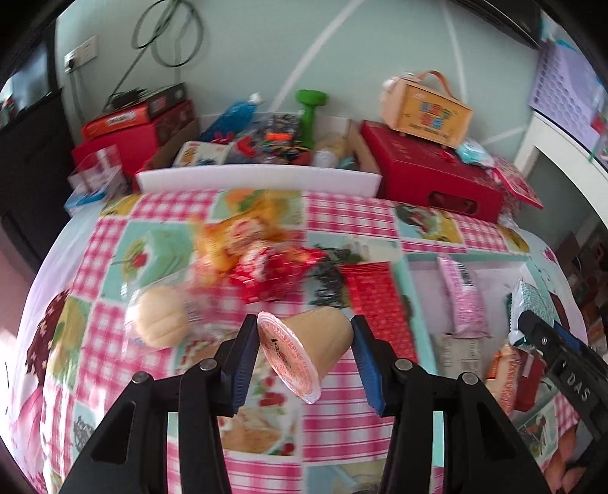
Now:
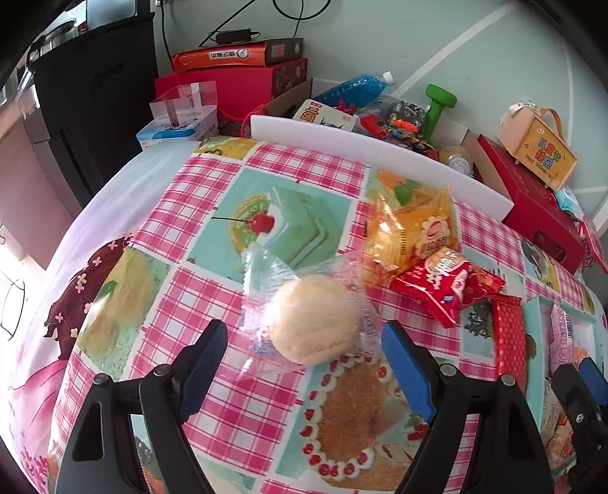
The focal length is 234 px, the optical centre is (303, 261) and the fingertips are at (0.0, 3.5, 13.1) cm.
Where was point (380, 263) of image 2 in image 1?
[211, 267]
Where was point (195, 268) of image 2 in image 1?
[105, 300]
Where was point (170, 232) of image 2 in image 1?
[89, 280]
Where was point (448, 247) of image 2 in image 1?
[263, 239]
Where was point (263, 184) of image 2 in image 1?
[141, 230]
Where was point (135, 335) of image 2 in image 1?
[78, 353]
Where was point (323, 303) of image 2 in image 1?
[157, 303]
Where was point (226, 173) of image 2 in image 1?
[119, 228]
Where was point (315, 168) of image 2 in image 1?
[177, 206]
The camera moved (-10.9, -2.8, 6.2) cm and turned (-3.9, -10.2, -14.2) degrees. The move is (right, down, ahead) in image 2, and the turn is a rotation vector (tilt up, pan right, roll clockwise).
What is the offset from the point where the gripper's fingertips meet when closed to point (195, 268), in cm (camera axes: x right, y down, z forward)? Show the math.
Same point in image 1: (105, 300)
Lens distortion: too large to triangulate
Depth ~ 17.8 cm
Right of the camera ~ -8.8 cm
Down from the camera ~ 0.5 cm
Offset = (right, down, depth) - fingertips = (-8.8, 0.5, 17.8) - (0.0, 3.5, 13.1) = (-8.8, -3.0, 4.7) cm
Between the fingers? no
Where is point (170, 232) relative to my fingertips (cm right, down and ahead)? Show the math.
Same point in image 1: (89, 280)
Lens distortion: too large to triangulate
Depth ~ 18.9 cm
Right of the camera ~ -12.1 cm
Down from the camera ~ -2.6 cm
Offset = (right, down, depth) - fingertips = (-12.1, -2.6, 18.9) - (0.0, 3.5, 13.1) = (-12.1, -6.1, 5.8) cm
Between the fingers? no
